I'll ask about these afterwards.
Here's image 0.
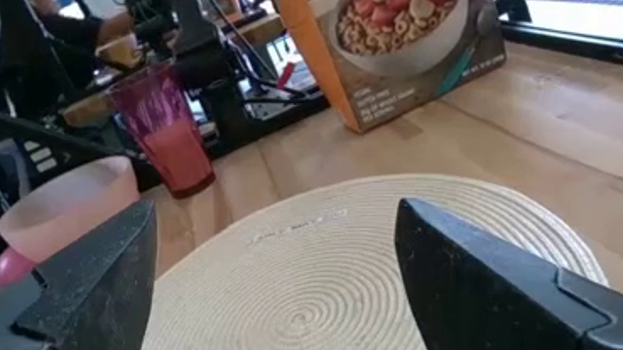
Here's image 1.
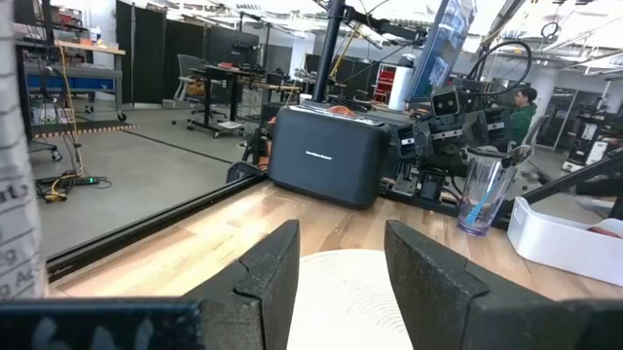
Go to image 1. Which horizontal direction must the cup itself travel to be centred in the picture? Left.
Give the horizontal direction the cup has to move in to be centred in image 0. Right.
